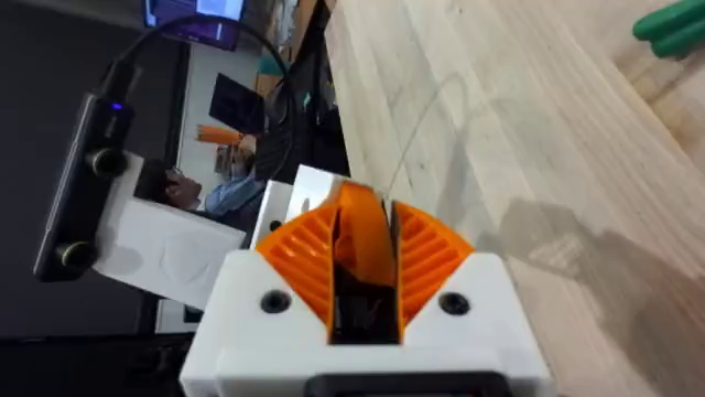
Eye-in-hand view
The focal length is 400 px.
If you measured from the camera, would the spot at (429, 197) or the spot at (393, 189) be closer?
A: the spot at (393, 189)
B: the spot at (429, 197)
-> B
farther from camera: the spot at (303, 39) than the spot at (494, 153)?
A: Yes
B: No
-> A
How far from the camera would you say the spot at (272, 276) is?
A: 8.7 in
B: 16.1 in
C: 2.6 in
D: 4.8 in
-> D
